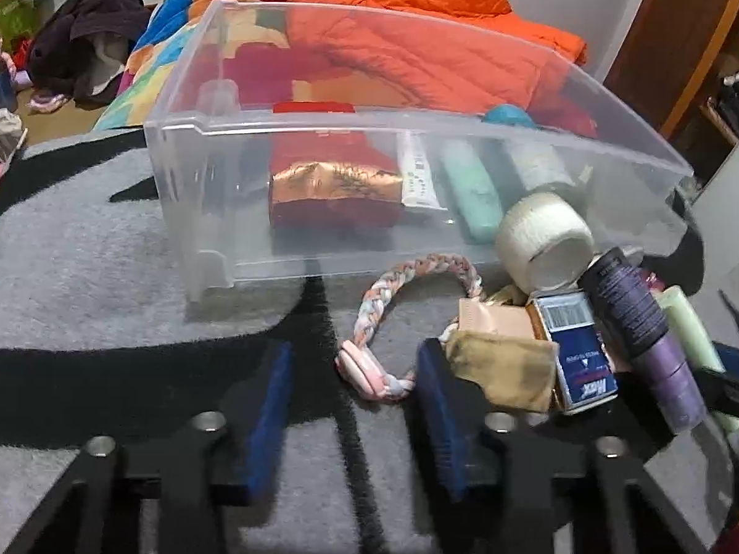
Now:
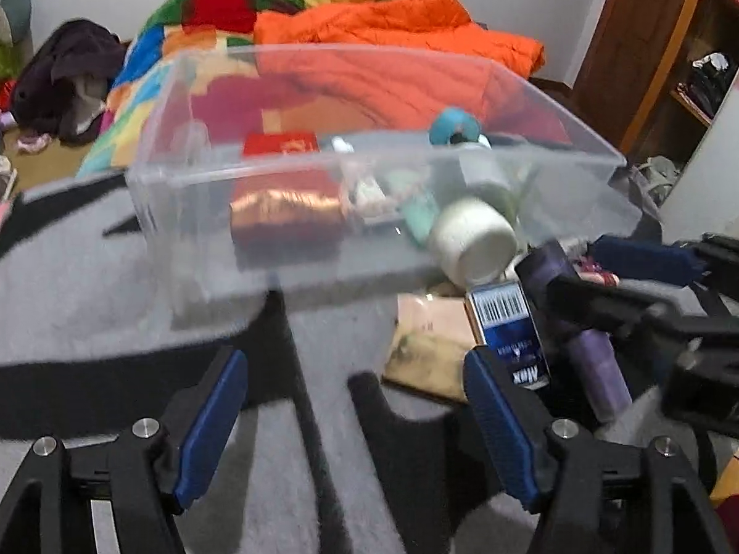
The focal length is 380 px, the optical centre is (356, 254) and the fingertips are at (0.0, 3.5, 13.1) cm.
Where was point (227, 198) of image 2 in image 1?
[267, 163]
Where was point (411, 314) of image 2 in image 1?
[473, 320]
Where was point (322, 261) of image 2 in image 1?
[369, 251]
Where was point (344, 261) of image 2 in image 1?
[395, 253]
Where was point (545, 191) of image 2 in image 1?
[599, 195]
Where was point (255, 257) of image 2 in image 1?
[292, 238]
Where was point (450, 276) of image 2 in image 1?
[516, 281]
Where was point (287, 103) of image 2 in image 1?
[320, 75]
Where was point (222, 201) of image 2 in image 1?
[258, 167]
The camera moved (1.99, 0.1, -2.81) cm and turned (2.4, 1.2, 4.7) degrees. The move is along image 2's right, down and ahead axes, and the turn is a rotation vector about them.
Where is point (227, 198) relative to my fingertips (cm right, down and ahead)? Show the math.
In image 1: (267, 163)
Lens distortion: too large to triangulate
Depth: about 13.2 cm
Right of the camera: about -4.7 cm
Down from the camera: about -2.1 cm
From the fingertips = (right, down, depth) - fingertips = (-4.7, -2.1, 13.2) - (0.0, 3.5, 13.1) = (-4.7, -5.6, 0.1) cm
Between the fingers? no
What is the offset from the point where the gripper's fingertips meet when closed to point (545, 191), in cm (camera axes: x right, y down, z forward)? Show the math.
In image 1: (599, 195)
Lens distortion: too large to triangulate
Depth: about 18.3 cm
Right of the camera: about 10.1 cm
Down from the camera: about -3.4 cm
From the fingertips = (right, down, depth) - fingertips = (10.1, -3.4, 18.3) - (0.0, 3.5, 13.1) = (10.1, -6.9, 5.2) cm
Between the fingers? no
